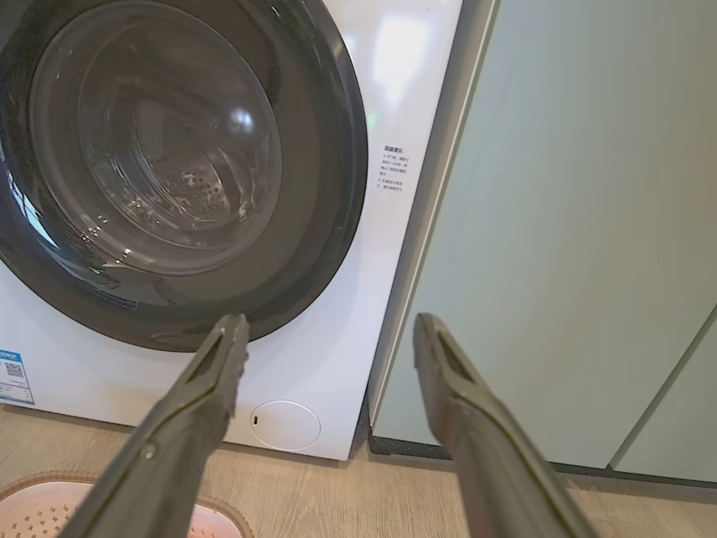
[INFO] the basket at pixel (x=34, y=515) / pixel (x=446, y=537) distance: 56 centimetres.
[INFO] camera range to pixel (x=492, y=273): 56 centimetres.
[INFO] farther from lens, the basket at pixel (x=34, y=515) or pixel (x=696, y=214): Pixel (x=696, y=214).
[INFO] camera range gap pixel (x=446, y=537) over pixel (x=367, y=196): 17 centimetres.
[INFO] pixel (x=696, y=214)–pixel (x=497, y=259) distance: 25 centimetres.
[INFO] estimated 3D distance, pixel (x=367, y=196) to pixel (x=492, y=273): 20 centimetres.
